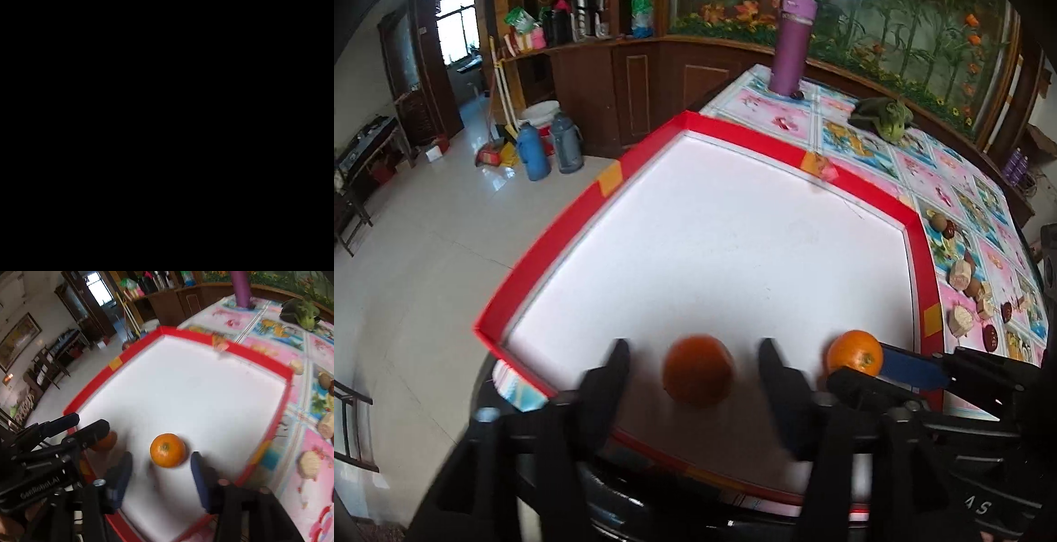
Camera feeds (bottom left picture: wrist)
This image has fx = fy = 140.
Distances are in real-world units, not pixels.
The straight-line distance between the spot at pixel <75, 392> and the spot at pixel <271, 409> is 97.1 inches.
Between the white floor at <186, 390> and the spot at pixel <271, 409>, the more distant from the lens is the white floor at <186, 390>.
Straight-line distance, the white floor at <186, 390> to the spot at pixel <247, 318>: 11.5 inches.
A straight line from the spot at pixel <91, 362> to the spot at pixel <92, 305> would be 59.2 inches long.
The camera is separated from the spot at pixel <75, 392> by 78.8 inches.
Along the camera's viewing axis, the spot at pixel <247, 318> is 11.0 inches out.
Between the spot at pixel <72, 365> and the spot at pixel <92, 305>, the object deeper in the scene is the spot at pixel <72, 365>.
